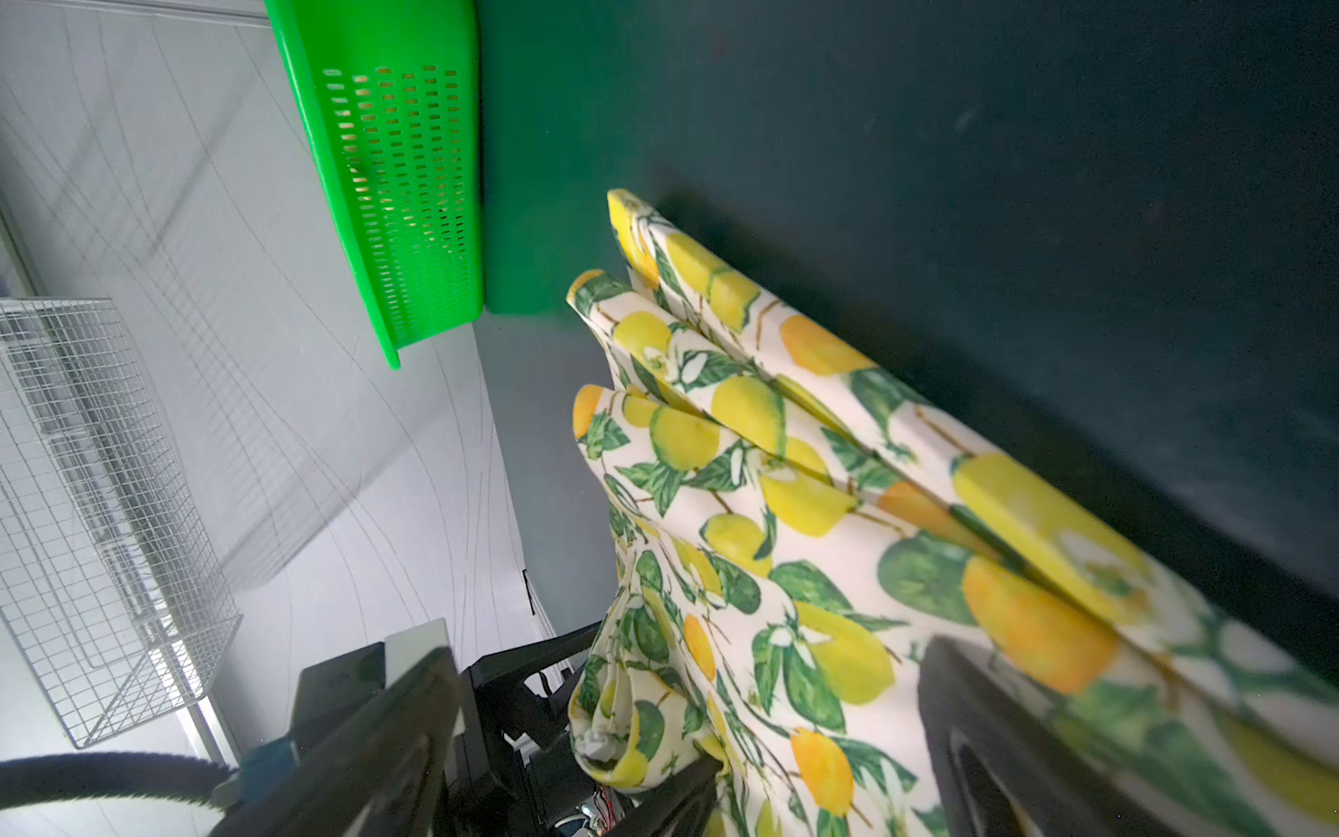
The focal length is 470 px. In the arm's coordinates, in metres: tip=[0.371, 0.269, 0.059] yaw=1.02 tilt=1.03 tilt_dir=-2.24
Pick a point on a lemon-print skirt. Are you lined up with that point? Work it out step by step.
Lemon-print skirt: pixel (830, 530)
Where the gripper would land if lowered vertically: (804, 604)
Offset right in the picture ≈ 0.005 m
Offset up in the picture ≈ 0.023 m
Picture right, in the arm's axes = (cos(yaw), sin(yaw)) = (cos(1.02), sin(1.02)) = (0.523, 0.852)
Picture up, in the arm's axes = (-sin(yaw), cos(yaw)) = (-0.852, 0.523)
Move = offset right · picture right + offset up · picture up = 0.005 · (0.523, 0.852) + 0.023 · (-0.852, 0.523) = (-0.017, 0.016) m
New position = tip + move = (0.371, 0.269) + (-0.017, 0.016) = (0.354, 0.285) m
Distance to move = √((-0.017)² + 0.016²) = 0.023 m
Lined up (within 0.02 m)? 0.023 ≥ 0.02, so no
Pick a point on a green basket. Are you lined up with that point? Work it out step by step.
Green basket: pixel (383, 62)
Where the gripper would land if lowered vertically: (804, 604)
Offset right in the picture ≈ -0.291 m
Offset up in the picture ≈ 0.155 m
Picture right, in the arm's axes = (cos(yaw), sin(yaw)) = (cos(1.02), sin(1.02)) = (0.523, 0.852)
Picture up, in the arm's axes = (-sin(yaw), cos(yaw)) = (-0.852, 0.523)
Move = offset right · picture right + offset up · picture up = -0.291 · (0.523, 0.852) + 0.155 · (-0.852, 0.523) = (-0.284, -0.167) m
New position = tip + move = (0.371, 0.269) + (-0.284, -0.167) = (0.087, 0.102) m
Distance to move = √((-0.284)² + (-0.167)²) = 0.329 m
Lined up (within 0.02 m)? 0.329 ≥ 0.02, so no
